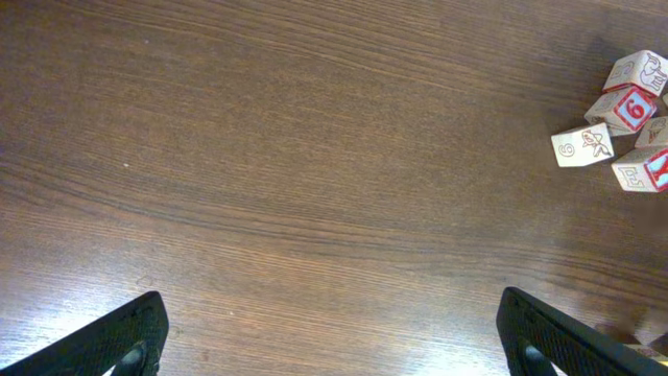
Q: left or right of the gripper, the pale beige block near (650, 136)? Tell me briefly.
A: The pale beige block near (650, 136)? right.
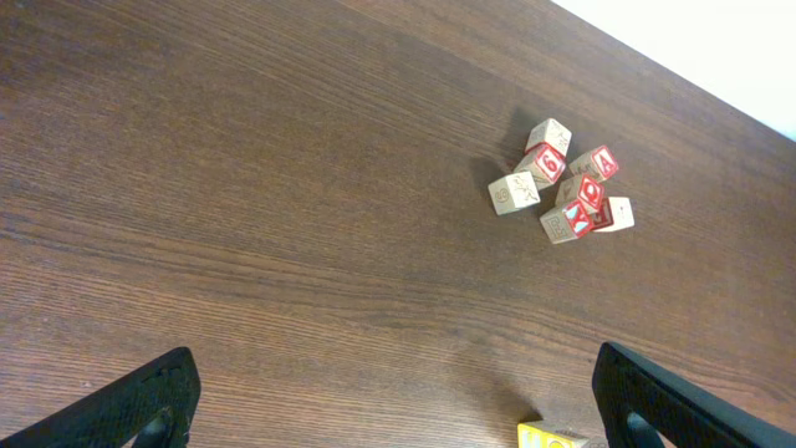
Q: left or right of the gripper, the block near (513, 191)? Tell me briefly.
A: The block near (513, 191)? right.
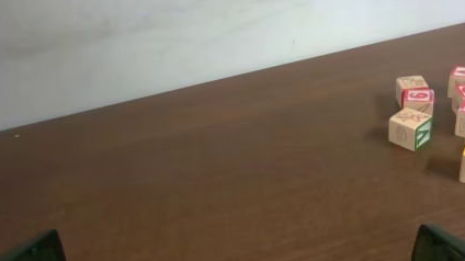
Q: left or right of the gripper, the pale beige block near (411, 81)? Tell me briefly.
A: The pale beige block near (411, 81)? right.
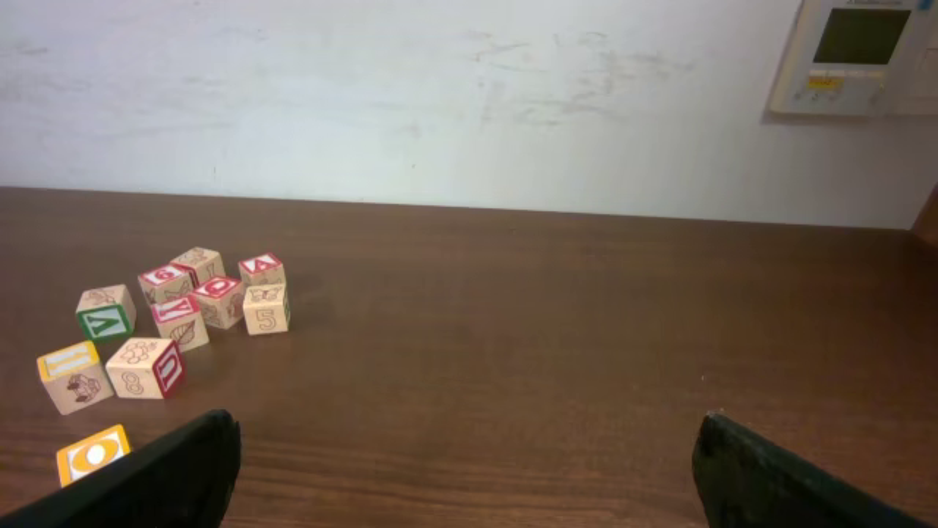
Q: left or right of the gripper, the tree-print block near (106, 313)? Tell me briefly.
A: The tree-print block near (106, 313)? left.
